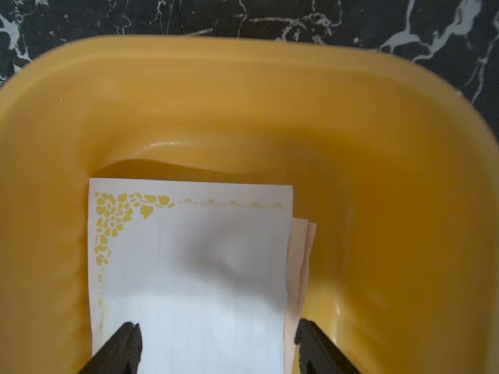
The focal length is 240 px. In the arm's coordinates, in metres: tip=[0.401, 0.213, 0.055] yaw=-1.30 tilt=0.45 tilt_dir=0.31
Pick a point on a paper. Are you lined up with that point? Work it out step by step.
Paper: pixel (190, 277)
Where the gripper would land: (221, 312)
Gap right in the picture ~ -0.015 m
Gap up in the picture ~ 0.014 m
Picture right, in the arm's axes = (cos(yaw), sin(yaw)) = (cos(-1.30), sin(-1.30)) = (0.267, -0.964)
Picture up, in the arm's axes = (-sin(yaw), cos(yaw)) = (0.964, 0.267)
Move = gap right * picture right + gap up * picture up = -0.015 * (0.267, -0.964) + 0.014 * (0.964, 0.267) = (0.009, 0.018) m
New position = tip + move = (0.401, 0.213) + (0.009, 0.018) = (0.410, 0.231) m
Length of the move = sqrt(0.009**2 + 0.018**2) = 0.02012 m
Lined up (within 0.02 m)? 0.02012 >= 0.02, so no
